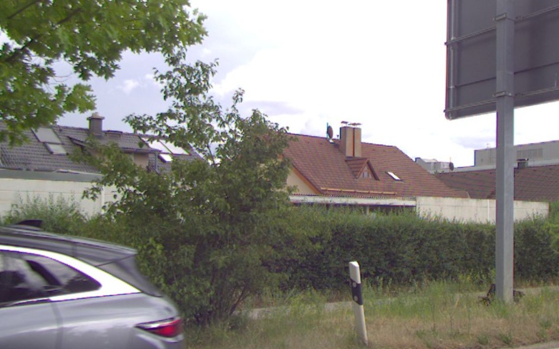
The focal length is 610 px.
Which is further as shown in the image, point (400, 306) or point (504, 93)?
point (504, 93)

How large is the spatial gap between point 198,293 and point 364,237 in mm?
13001

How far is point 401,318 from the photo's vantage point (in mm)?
9310

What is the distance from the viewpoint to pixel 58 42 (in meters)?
6.06

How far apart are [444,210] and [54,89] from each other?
44.1ft

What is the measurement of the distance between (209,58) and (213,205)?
1.80 metres

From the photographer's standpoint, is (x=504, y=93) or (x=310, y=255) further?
(x=310, y=255)

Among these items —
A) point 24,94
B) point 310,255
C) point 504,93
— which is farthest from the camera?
point 310,255

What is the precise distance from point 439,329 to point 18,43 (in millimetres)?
5922

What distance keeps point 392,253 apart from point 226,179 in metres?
9.08

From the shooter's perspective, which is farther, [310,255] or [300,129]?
[300,129]

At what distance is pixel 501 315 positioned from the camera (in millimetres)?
9117

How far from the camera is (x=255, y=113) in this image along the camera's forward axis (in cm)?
871

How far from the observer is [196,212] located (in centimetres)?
737

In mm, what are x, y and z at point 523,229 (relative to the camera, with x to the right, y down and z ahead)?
(7579, 1653, 18942)

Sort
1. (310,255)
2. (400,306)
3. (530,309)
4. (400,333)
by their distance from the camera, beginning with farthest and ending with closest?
(310,255), (400,306), (530,309), (400,333)

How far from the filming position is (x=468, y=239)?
58.6 ft

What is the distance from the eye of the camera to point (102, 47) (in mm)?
6433

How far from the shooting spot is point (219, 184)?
7773mm

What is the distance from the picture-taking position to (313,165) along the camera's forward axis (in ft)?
130

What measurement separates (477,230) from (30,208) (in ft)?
40.0

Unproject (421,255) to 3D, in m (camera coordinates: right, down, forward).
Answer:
(3.93, 2.15, 16.83)

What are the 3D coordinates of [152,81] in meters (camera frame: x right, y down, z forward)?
(-1.47, -1.03, 7.25)
